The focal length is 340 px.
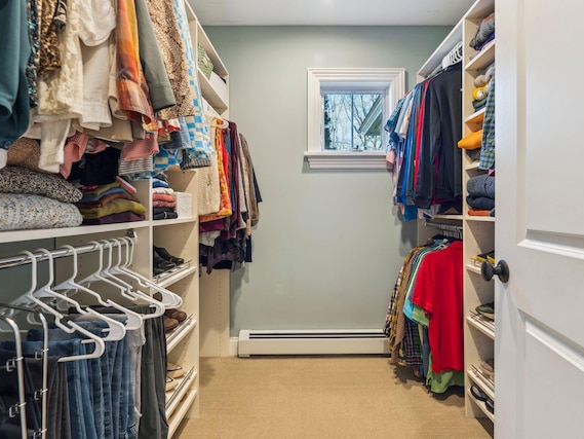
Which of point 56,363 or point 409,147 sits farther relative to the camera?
point 409,147

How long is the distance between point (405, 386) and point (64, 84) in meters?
2.17

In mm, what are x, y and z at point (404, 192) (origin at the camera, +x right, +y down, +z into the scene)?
(696, -164, 2076)

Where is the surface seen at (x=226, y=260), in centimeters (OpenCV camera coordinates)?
(-42, 27, 225)

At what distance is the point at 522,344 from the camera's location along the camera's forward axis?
784mm

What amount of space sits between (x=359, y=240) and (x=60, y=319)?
2.00 metres

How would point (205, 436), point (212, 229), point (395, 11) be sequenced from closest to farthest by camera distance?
point (205, 436) < point (212, 229) < point (395, 11)

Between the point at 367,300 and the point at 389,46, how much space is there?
74.5 inches

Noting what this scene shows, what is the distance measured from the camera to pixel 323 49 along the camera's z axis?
2.52 meters

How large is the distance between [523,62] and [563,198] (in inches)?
13.6

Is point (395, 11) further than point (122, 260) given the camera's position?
Yes

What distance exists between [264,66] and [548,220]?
2285mm

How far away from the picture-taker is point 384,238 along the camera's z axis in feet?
8.32

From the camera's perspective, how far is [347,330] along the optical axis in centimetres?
251

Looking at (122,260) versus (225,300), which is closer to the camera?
(122,260)

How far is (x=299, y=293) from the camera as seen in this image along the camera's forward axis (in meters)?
2.56

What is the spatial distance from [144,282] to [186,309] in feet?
2.08

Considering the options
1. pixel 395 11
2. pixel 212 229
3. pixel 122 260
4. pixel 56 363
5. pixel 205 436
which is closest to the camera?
pixel 56 363

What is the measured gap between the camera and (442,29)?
2485mm

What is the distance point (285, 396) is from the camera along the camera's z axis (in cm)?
196

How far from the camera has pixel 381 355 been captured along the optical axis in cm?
244

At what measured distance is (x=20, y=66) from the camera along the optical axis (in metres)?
0.58

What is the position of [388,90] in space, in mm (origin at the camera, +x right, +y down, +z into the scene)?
(742, -981, 2590)
